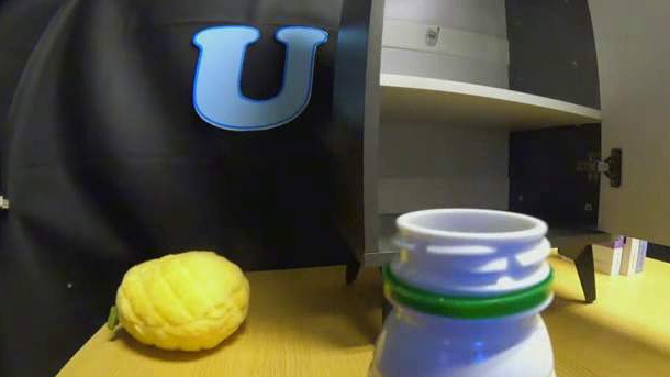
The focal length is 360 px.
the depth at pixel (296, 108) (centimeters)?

77.2

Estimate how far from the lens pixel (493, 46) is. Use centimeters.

69.1

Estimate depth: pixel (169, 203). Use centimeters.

72.2

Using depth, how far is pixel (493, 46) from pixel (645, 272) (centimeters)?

68.3

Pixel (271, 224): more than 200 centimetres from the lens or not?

Nope

